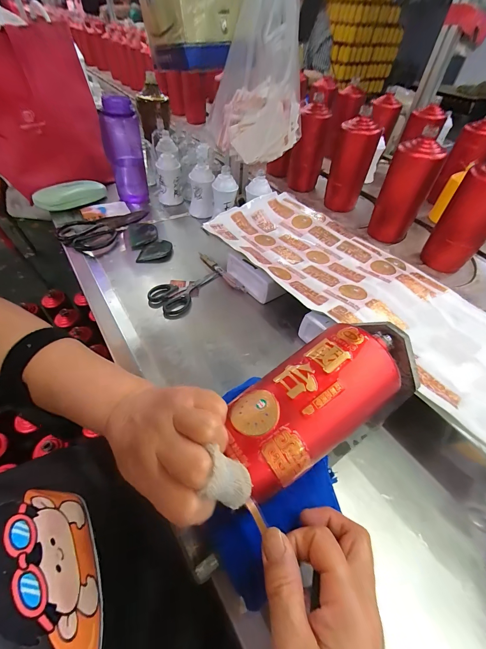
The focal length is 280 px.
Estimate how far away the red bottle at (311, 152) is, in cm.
70.2
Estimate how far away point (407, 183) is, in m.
0.517
